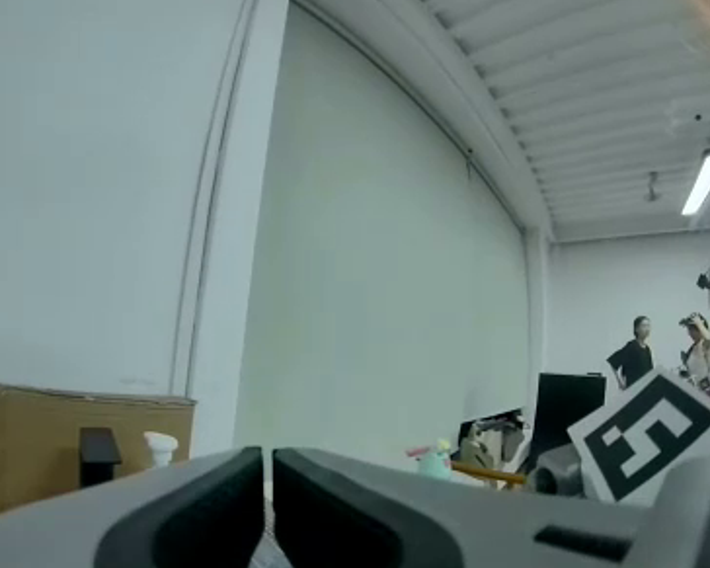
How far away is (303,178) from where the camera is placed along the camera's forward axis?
0.95m

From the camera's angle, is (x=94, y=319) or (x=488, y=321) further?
(x=488, y=321)

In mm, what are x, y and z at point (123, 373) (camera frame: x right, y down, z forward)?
(-361, 143, 357)

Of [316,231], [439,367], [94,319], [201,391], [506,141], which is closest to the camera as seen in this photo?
[94,319]

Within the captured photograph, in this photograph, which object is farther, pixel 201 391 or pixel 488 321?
pixel 488 321

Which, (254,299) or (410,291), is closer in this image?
(254,299)

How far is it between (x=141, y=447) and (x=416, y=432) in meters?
1.35

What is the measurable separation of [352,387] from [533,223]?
3.61 meters

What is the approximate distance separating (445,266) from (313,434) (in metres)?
1.21

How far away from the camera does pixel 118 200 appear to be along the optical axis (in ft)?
1.24

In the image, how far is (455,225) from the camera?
1916mm

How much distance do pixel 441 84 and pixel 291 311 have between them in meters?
1.74

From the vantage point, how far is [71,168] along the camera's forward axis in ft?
1.04

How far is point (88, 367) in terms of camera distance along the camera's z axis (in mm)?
315

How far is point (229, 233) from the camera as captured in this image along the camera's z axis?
50.9 cm

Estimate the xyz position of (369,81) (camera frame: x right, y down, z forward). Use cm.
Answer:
(12.0, -102.4, 137.9)

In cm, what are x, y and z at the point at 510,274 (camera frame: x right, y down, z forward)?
(156.5, -10.9, 296.6)

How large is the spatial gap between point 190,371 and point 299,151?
0.81m

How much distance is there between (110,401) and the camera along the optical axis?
312mm

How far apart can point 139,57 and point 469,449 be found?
2367 millimetres

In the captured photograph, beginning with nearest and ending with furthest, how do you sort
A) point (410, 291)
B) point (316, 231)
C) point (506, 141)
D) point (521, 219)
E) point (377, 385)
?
point (316, 231)
point (377, 385)
point (410, 291)
point (506, 141)
point (521, 219)

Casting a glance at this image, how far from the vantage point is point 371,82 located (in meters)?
1.39

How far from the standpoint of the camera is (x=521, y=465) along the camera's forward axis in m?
2.49
